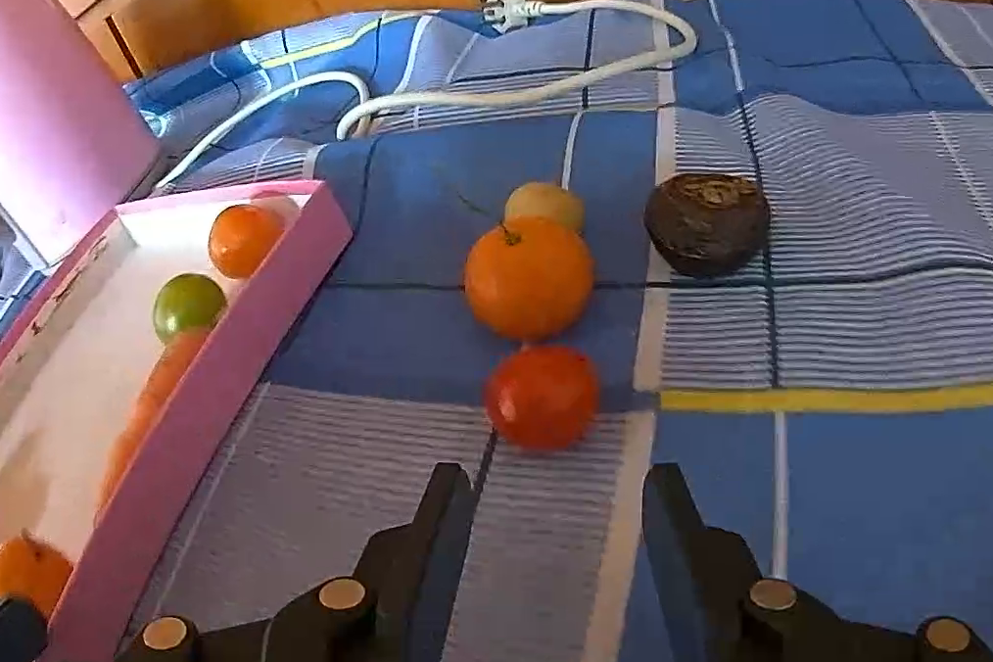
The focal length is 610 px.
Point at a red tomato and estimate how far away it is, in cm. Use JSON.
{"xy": [543, 393], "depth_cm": 15.3}
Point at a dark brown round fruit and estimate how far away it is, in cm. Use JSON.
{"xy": [706, 224], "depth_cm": 18.6}
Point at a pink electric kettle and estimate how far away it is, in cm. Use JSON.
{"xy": [86, 145], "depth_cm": 31.2}
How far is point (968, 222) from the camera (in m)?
0.18
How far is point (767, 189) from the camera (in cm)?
21.9
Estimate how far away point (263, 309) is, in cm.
20.4
